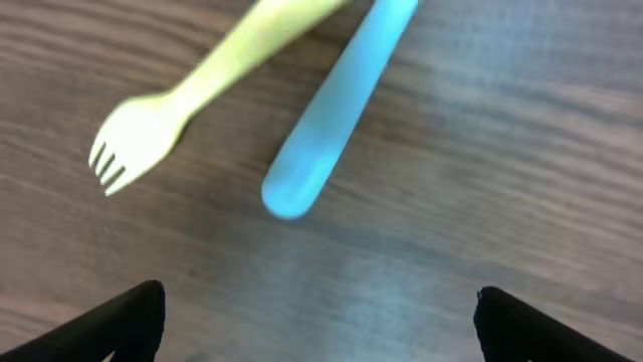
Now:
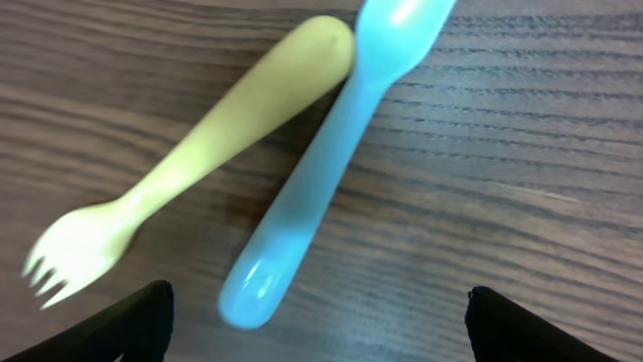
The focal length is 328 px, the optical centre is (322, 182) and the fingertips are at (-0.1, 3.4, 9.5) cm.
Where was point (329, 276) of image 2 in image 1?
[365, 171]
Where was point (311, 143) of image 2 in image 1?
[345, 50]
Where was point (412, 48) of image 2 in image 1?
out of view
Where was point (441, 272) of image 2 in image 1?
[476, 170]
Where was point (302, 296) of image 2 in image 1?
[339, 190]
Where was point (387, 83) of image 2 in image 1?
out of view
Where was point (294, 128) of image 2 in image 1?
[331, 30]
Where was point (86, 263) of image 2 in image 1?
[144, 151]
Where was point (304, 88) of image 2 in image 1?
out of view
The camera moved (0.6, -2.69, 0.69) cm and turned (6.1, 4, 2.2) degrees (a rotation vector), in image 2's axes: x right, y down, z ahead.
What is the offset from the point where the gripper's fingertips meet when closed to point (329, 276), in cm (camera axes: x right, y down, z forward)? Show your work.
Same point in image 1: (365, 171)
Lens distortion: small
With the camera's turn undone = (365, 171) rotated by (-6.1, -4, -2.2) degrees = (342, 205)
Parallax in y = 205 - 276 = -71 px
Pixels from centre = 205 - 182 = 23 px
Depth = (focal length * move down - pixels from centre * move ahead) / parallax = (328 * (-2.69) - 23 * 0.69) / (-71) = (-882.32 - 15.87) / (-71) = -898.19 / (-71) = 12.7 cm
Right of the camera = (x - centre x) * depth / focal length = (329 - 322) * 12.7 / 328 = 0.3 cm
Down from the camera = (y - centre y) * depth / focal length = (276 - 182) * 12.7 / 328 = 3.6 cm
From the fingertips = (right, down, depth) - fingertips = (0.3, 3.6, 12.7) - (-0.1, 3.4, 9.5) = (0.4, 0.2, 3.2) cm
Between the fingers? no
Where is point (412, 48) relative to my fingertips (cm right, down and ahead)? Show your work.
Same point in image 1: out of view, so can't triangulate
Estimated depth: about 10.1 cm
Right of the camera = (x - centre x) * depth / focal length = (412 - 322) * 10.1 / 328 = 2.8 cm
Down from the camera = (y - centre y) * depth / focal length = (48 - 182) * 10.1 / 328 = -4.1 cm
From the fingertips = (right, down, depth) - fingertips = (2.8, -4.1, 10.1) - (-0.1, 3.4, 9.5) = (2.9, -7.5, 0.6) cm
Between the fingers? no
